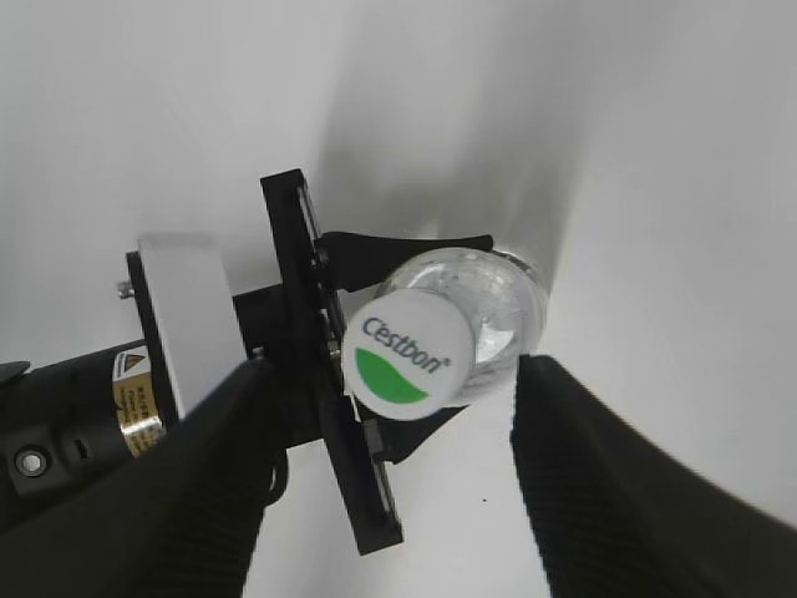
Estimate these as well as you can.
Q: How far to the side of the end effector does the cap @ (x=407, y=350) lie? In millimeters, please.
A: right by 4
Q: How far from the camera would you say the cap @ (x=407, y=350) is? In millimeters, please.
A: 155
